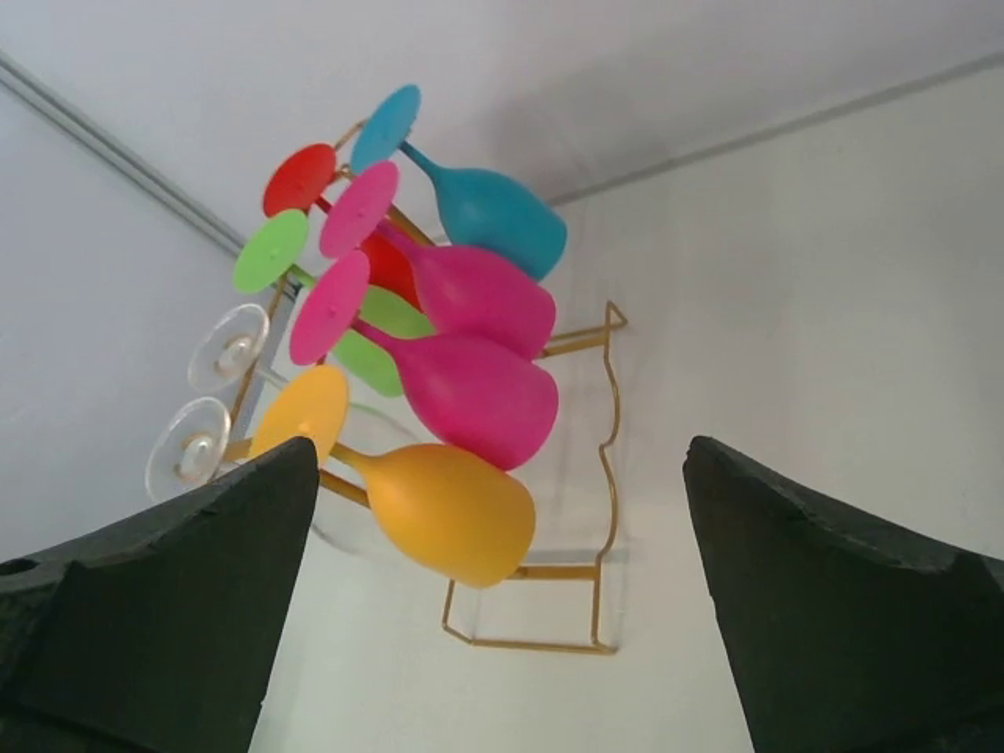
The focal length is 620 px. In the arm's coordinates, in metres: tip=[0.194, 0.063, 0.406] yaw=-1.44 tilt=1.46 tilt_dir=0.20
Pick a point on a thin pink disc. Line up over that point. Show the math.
Thin pink disc: pixel (364, 203)
Where the gripper would land: (796, 644)
Offset right in the picture ≈ -0.152 m
Offset up in the picture ≈ 0.238 m
Picture right, in the arm's axes = (cos(yaw), sin(yaw)) = (cos(-1.44), sin(-1.44)) = (0.130, -0.991)
Picture up, in the arm's axes = (-sin(yaw), cos(yaw)) = (0.991, 0.130)
Move = offset right × picture right + offset up × picture up = -0.152 × (0.130, -0.991) + 0.238 × (0.991, 0.130) = (0.216, 0.182) m
Target = tip + move = (0.194, 0.063) + (0.216, 0.182) = (0.410, 0.245) m
Length of the move = √(0.216² + 0.182²) = 0.282 m
Already lined up (within 0.02 m)? 0.282 ≥ 0.02, so no
